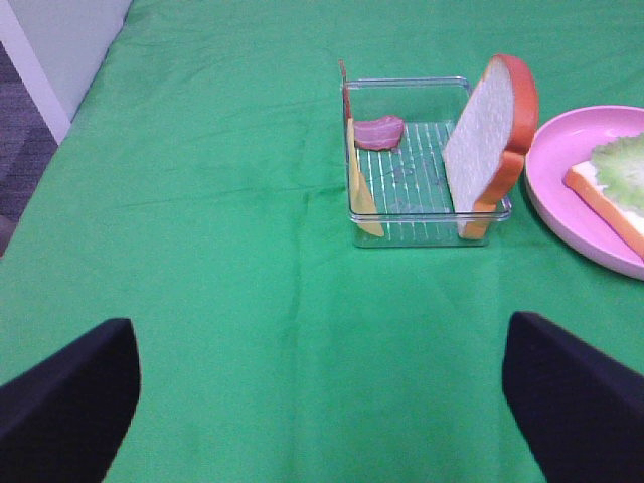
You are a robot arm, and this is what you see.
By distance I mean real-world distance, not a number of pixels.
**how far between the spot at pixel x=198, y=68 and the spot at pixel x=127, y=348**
22.5 inches

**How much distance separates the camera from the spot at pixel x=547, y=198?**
18.5 inches

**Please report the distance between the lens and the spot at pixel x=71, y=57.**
23.2 inches

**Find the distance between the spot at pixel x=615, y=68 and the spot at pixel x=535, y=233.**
12.0 inches

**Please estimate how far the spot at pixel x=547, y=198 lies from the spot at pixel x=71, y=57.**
21.5 inches

